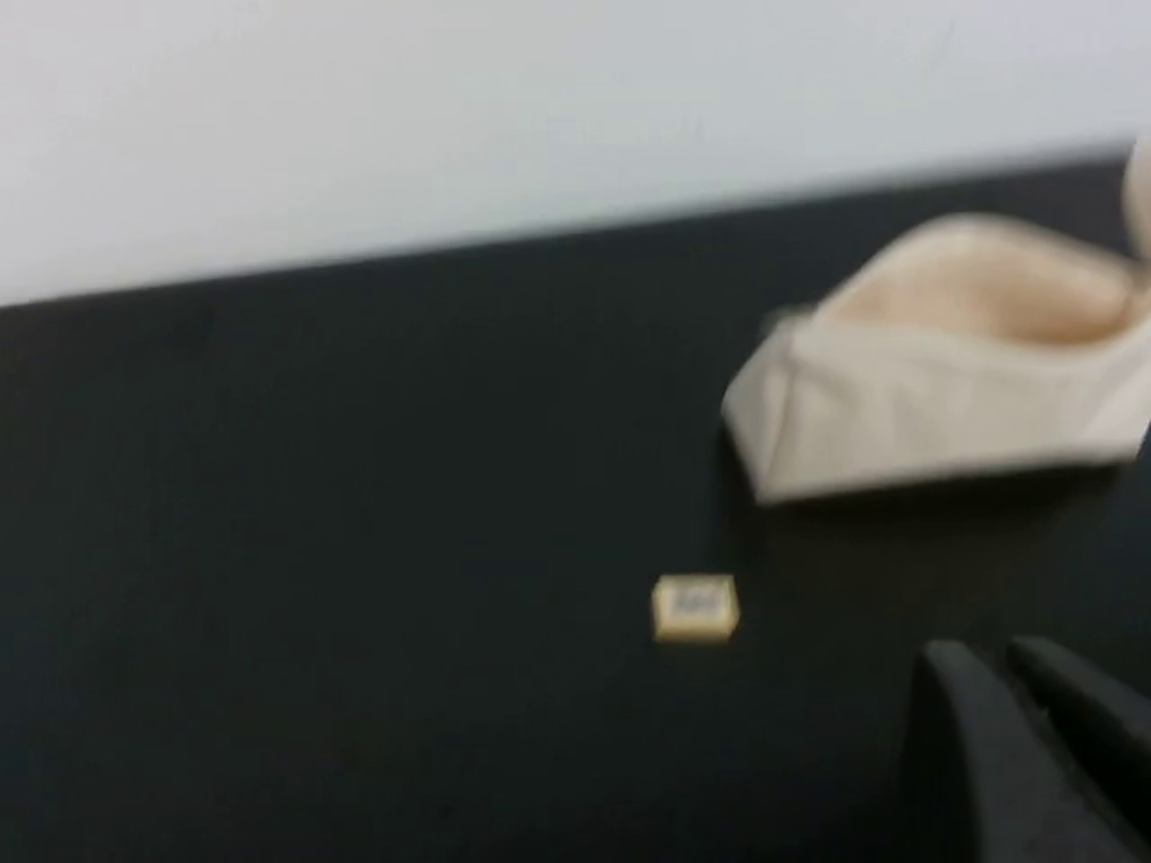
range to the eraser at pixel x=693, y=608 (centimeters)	46
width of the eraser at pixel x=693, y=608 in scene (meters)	0.04
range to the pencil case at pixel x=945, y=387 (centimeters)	45
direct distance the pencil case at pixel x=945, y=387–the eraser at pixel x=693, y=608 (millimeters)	139
